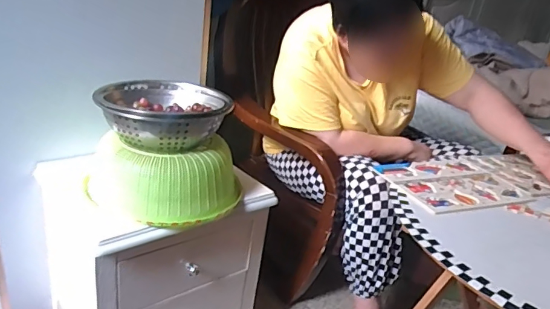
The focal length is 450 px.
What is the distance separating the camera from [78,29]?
1.097m

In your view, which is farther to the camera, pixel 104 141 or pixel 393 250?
pixel 393 250

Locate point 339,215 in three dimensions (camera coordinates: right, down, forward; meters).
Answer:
(0.173, 0.165, 1.216)

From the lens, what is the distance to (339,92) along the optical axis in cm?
125.2

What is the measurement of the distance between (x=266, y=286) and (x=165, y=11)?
0.885 meters

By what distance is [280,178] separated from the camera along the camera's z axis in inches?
56.72

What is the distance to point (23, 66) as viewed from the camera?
0.990 m

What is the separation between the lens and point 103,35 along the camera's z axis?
45.87 inches

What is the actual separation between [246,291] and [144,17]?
31.14 inches

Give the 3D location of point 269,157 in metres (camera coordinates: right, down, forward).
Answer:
(-0.019, 0.013, 1.498)

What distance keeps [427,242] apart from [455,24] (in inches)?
71.34

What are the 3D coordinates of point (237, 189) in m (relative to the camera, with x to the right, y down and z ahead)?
(-0.085, 0.080, 1.009)

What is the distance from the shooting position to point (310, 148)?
123.1cm

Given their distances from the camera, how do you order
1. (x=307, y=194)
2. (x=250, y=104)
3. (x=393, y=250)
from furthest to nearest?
(x=250, y=104)
(x=307, y=194)
(x=393, y=250)

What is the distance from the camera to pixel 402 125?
4.465 ft

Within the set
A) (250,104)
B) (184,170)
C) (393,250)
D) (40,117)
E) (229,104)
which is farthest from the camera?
(250,104)

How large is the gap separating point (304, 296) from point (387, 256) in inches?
14.56

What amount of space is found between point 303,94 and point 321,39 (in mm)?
152

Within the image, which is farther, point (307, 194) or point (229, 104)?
point (307, 194)

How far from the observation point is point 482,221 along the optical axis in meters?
0.939

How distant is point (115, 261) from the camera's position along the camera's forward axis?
846mm

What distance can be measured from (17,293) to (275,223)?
77.1cm
